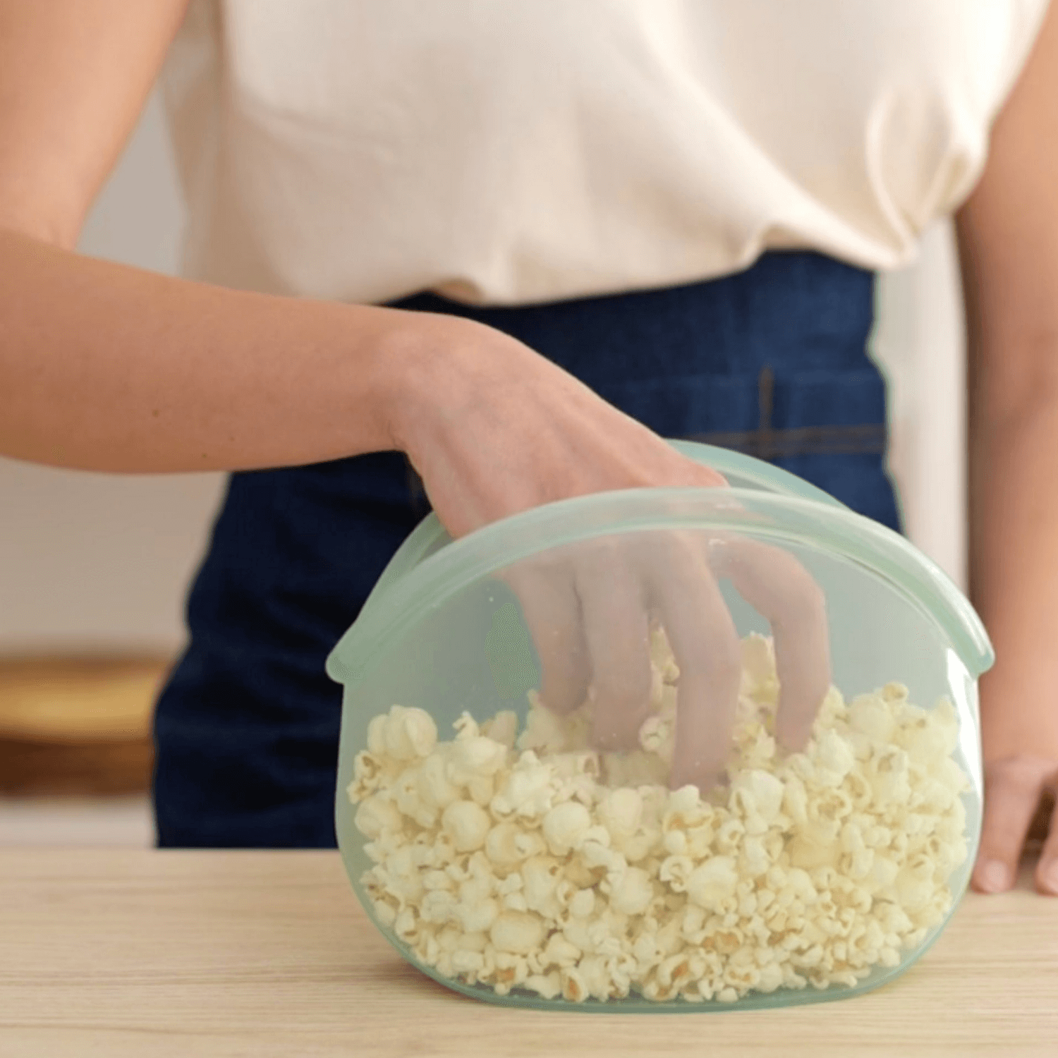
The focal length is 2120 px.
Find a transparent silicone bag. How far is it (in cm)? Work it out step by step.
Position in the image: (613, 829)
Opposite edges: (338, 781), (979, 759)
Span in the image = √((979 − 338)² + (781 − 759)²) = 641 px
True span ≈ 20.5 cm
Depth = focal length × true span ÷ span in the image = 2120 × 20.5 ÷ 641 = 67.8 cm
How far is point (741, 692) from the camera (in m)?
0.676
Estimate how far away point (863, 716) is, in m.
0.680
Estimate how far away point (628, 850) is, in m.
0.669
